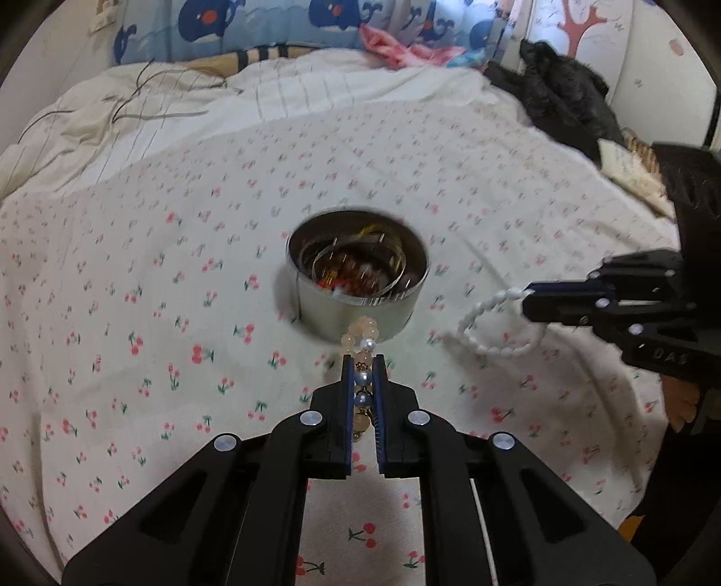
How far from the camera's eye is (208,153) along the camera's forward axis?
0.335m

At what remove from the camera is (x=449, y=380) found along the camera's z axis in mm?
180

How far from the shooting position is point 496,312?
217mm

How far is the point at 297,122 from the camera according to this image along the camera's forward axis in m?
0.402

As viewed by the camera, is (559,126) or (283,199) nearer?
(283,199)

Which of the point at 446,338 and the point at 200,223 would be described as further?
the point at 200,223

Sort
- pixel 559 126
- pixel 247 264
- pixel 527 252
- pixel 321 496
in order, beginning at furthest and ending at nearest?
pixel 559 126 > pixel 527 252 > pixel 247 264 > pixel 321 496

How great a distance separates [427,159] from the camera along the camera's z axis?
360 mm

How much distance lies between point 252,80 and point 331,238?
73.4cm

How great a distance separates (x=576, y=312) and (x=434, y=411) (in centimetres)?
10.7

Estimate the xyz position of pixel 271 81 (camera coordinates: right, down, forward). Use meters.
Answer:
(-0.202, -0.496, 0.486)

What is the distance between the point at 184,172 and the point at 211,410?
1.042 ft

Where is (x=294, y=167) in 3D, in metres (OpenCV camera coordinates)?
(-0.081, -0.161, 0.323)

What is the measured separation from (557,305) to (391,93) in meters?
0.677

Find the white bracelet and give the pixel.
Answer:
[491,325]

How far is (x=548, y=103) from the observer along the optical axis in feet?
1.802

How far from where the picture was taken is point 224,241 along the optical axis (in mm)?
230

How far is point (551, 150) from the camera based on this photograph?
1.643 feet
